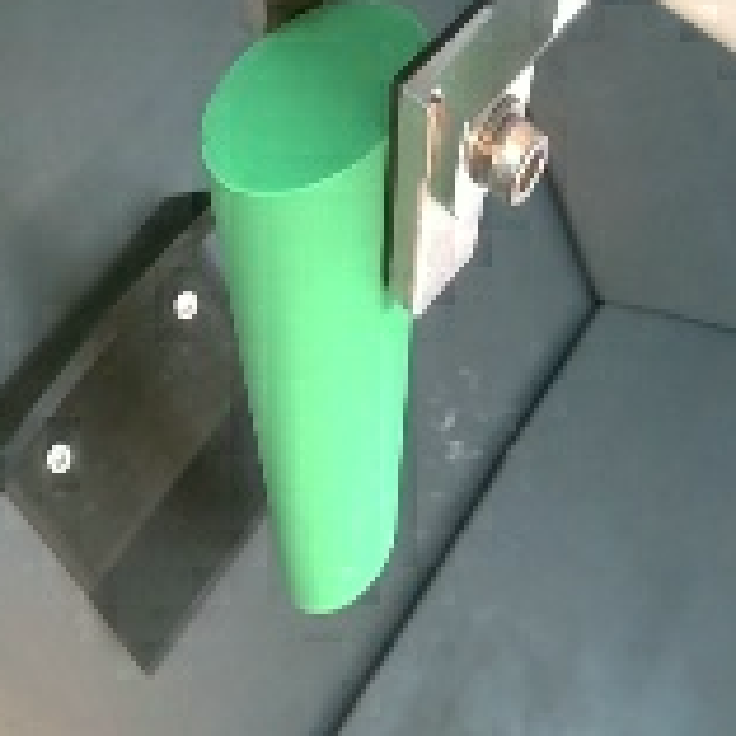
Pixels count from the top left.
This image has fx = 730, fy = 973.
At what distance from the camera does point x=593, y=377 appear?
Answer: The distance from the camera to point x=593, y=377 is 19.1 inches.
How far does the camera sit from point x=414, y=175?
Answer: The camera's distance to point x=414, y=175 comes out to 4.3 inches.
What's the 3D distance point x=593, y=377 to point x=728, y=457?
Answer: Measured point to point, point x=593, y=377 and point x=728, y=457 are 3.5 inches apart.
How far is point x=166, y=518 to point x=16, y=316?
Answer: Going straight from point x=166, y=518 to point x=16, y=316 covers 3.7 inches.
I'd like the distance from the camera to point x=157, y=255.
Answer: Point x=157, y=255 appears at a camera distance of 11.0 inches.
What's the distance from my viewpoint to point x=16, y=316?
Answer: Along the camera's viewing axis, point x=16, y=316 is 11.9 inches out.
